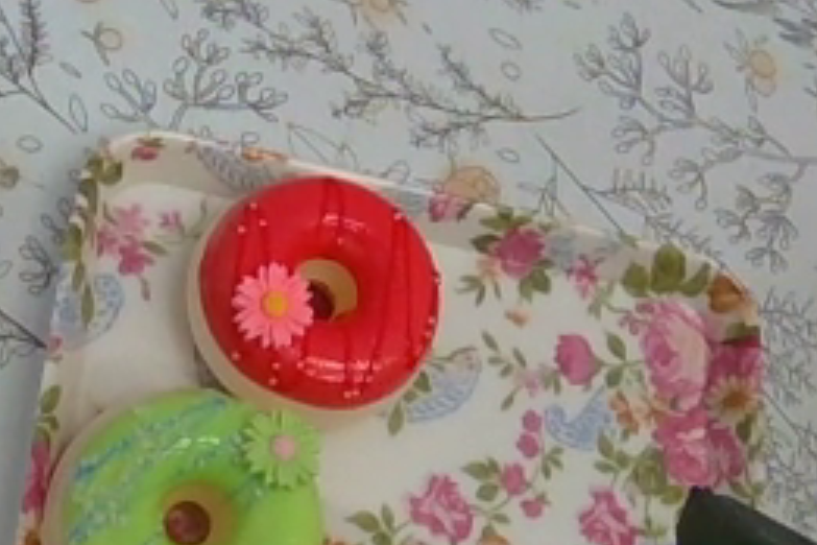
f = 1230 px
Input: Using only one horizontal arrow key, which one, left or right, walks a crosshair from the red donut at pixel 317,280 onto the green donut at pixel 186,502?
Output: left
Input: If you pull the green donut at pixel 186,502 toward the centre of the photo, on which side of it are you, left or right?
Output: right
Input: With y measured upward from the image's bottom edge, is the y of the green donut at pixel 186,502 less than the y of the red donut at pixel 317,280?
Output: yes
